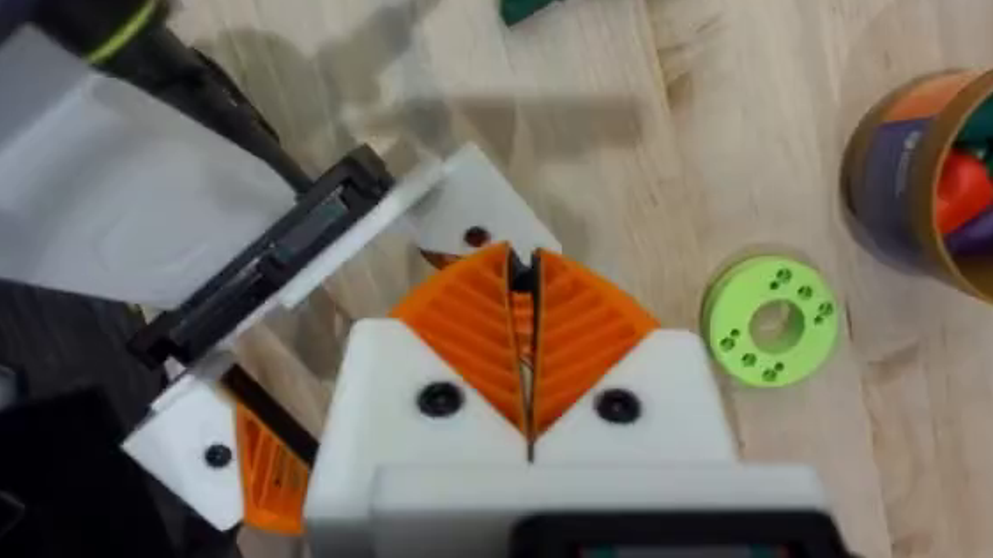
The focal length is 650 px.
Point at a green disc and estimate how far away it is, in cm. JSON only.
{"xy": [771, 283], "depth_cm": 42.3}
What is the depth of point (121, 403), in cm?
125.4
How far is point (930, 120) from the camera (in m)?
0.350
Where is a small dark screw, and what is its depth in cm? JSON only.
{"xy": [440, 398], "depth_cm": 13.9}
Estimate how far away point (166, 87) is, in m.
0.212
